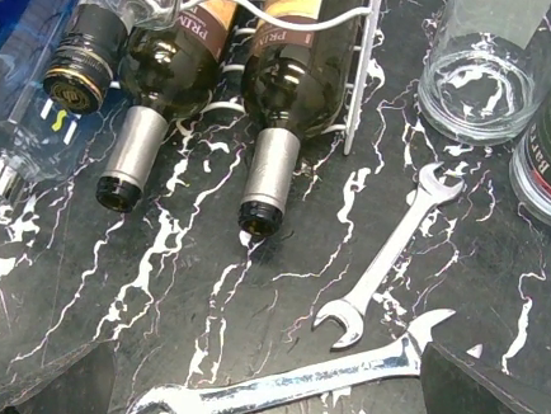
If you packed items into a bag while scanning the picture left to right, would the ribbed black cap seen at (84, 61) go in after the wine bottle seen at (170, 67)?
no

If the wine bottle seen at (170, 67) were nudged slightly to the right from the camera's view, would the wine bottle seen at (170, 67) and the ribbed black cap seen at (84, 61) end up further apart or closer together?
further apart

